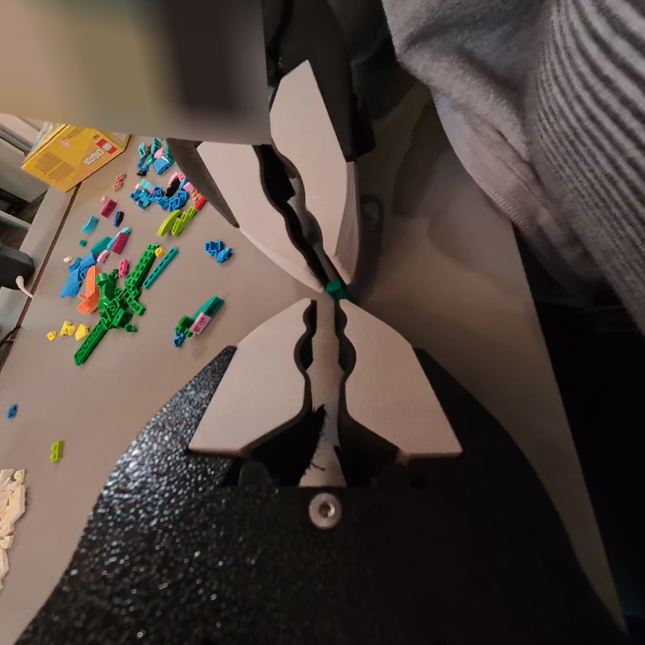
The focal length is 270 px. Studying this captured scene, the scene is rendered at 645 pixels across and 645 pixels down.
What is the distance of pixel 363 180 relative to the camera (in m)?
0.18

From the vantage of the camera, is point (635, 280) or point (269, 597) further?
point (635, 280)

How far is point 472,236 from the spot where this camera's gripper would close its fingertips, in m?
0.08

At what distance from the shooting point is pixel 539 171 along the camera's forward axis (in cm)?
10.7

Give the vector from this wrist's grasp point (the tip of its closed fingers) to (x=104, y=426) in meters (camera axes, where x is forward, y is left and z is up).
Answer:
(0.080, 0.180, -0.095)

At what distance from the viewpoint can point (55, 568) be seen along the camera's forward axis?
0.19 m

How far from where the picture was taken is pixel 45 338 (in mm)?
335

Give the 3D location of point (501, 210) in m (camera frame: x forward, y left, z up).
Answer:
(0.134, -0.089, 0.055)

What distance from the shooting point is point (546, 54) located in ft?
0.28

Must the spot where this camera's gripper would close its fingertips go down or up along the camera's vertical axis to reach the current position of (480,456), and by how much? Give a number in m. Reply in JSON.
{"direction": "down", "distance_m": 0.040}

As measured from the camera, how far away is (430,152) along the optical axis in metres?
0.17

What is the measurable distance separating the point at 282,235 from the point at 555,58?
111 mm

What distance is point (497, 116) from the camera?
12.2 centimetres

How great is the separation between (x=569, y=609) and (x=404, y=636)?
2.8 centimetres

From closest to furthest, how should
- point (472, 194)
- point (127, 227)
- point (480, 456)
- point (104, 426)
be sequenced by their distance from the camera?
point (480, 456), point (472, 194), point (104, 426), point (127, 227)

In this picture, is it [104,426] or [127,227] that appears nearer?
[104,426]

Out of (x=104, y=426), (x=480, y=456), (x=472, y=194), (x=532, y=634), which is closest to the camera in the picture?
(x=532, y=634)

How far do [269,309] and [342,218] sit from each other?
0.08 meters

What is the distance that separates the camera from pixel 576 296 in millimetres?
165

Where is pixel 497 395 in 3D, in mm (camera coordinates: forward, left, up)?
(111, -72, -30)

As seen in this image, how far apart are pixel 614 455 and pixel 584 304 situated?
0.09 metres

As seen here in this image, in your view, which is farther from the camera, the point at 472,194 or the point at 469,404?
the point at 472,194

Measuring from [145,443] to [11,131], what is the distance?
495.1cm

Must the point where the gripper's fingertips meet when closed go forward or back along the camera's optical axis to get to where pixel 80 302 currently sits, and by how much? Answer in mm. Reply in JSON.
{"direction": "forward", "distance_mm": 180}

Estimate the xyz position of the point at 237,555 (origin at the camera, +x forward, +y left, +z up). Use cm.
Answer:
(4.4, 1.4, -3.8)

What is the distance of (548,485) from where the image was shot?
0.10 m
